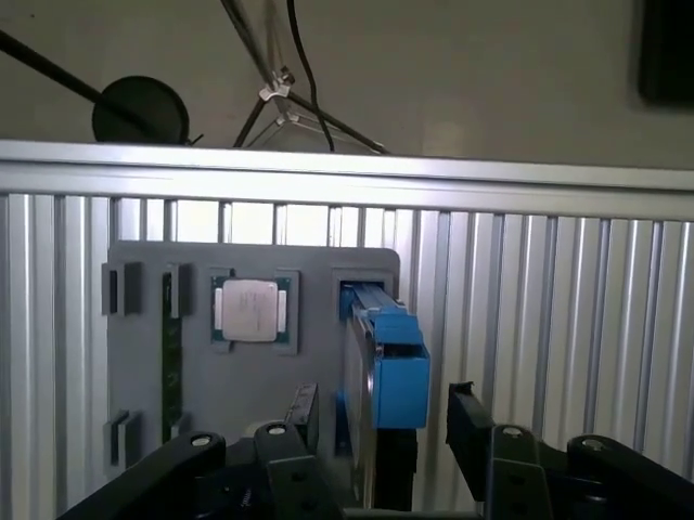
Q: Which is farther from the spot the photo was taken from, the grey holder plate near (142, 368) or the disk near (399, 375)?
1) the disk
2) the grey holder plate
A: 2) the grey holder plate
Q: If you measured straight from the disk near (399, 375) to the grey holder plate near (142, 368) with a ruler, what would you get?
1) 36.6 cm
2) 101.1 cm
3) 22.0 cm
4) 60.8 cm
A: 3) 22.0 cm
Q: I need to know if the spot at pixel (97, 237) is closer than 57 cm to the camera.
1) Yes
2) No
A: 1) Yes
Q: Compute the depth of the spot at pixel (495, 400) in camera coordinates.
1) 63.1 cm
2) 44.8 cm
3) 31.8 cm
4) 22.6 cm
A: 3) 31.8 cm
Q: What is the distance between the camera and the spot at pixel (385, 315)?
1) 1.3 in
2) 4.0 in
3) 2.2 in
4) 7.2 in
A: 4) 7.2 in
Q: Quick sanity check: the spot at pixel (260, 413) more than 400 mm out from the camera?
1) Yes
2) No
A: 2) No
